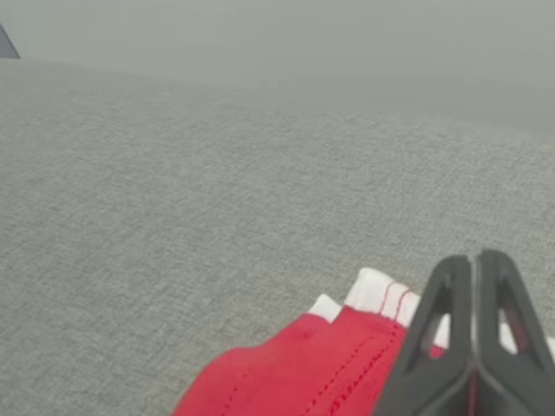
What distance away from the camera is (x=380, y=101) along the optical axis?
2.368 ft

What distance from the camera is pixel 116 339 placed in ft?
0.72

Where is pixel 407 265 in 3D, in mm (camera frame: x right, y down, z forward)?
(42, 19, 211)

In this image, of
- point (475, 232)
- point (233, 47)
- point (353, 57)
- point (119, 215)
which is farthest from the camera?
point (233, 47)

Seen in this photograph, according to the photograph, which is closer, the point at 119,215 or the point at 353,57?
the point at 119,215

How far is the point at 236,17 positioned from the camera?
0.79m

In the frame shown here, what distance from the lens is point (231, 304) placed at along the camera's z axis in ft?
0.71

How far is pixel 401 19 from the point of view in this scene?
63.9 cm

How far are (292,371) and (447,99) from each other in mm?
555

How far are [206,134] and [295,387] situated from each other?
20.2 cm

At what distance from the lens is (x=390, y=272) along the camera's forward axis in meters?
0.21

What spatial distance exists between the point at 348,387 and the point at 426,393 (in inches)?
2.88

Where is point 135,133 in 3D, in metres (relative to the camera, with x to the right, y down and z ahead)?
(-0.068, -0.037, 0.352)

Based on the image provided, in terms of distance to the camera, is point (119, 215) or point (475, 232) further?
point (119, 215)

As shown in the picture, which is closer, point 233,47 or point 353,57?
point 353,57

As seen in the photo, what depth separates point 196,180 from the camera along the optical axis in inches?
11.51

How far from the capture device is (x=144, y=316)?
8.81 inches

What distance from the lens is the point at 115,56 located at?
989 millimetres

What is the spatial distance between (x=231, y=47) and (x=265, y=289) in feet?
2.13

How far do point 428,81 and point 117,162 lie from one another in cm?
42.6

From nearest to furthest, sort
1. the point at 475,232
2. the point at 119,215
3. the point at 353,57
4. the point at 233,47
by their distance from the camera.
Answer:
the point at 475,232, the point at 119,215, the point at 353,57, the point at 233,47

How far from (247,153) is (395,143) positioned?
6.8 centimetres

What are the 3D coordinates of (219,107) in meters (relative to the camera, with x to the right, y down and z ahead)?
(-0.029, -0.054, 0.363)
